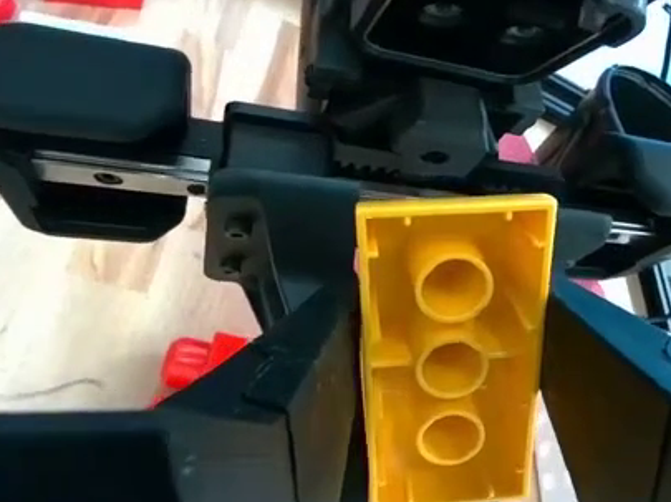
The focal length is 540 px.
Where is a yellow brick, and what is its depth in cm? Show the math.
Location: (453, 335)
Edges: (359, 355), (540, 350)
Size in pixels = √((540 - 359)² + (355 - 350)²) = 181 px
Real size ≈ 3.1 cm
Distance = focal length · real size / size in pixels = 540 · 3.1 / 181 = 9.2 cm
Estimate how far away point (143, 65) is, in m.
0.10
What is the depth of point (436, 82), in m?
0.12
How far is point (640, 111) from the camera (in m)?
0.50
